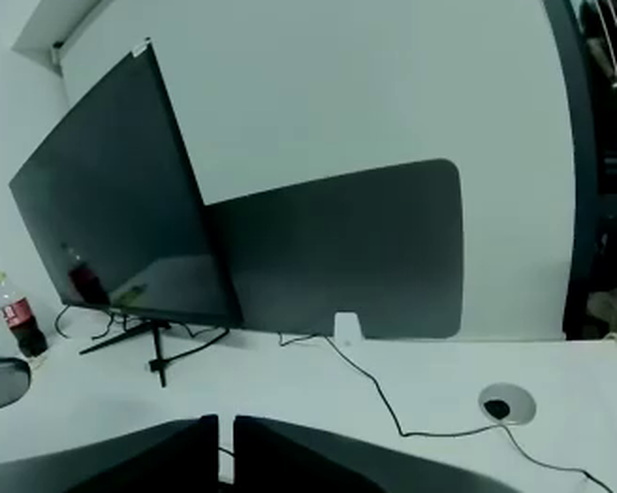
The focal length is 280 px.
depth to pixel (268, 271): 17.8 inches
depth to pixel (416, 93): 19.6 inches
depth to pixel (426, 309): 15.4 inches
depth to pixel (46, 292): 25.6 inches
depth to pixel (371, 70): 20.0 inches
